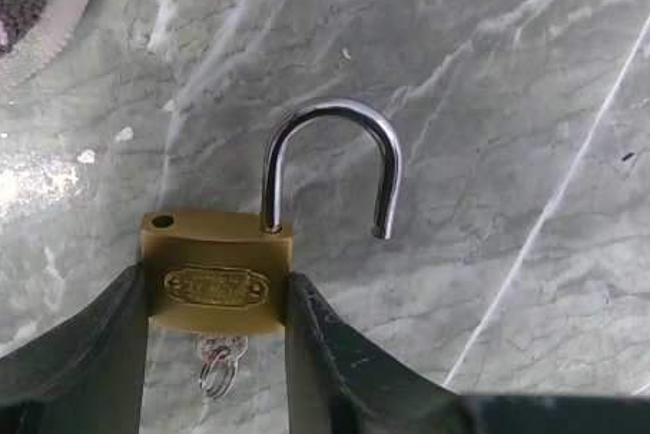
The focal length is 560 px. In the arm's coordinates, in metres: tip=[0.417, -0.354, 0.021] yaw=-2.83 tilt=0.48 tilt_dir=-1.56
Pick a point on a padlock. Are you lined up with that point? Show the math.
Padlock: at (216, 265)
Going straight down, the gripper lands at: (223, 282)
Offset right in the image ≈ -0.003 m
Offset up in the image ≈ 0.010 m
Image right, in the arm's axes = (cos(yaw), sin(yaw)) = (cos(-2.83), sin(-2.83)) = (-0.952, -0.307)
Image up, in the arm's axes = (-sin(yaw), cos(yaw)) = (0.307, -0.952)
Move = offset right · image right + offset up · image up = -0.003 · (-0.952, -0.307) + 0.010 · (0.307, -0.952) = (0.006, -0.009) m
Goal = tip + move = (0.417, -0.354) + (0.006, -0.009) = (0.423, -0.363) m
Distance to move = √(0.006² + (-0.009)²) = 0.011 m
Lined up (within 0.02 m)? 0.011 < 0.02, so yes
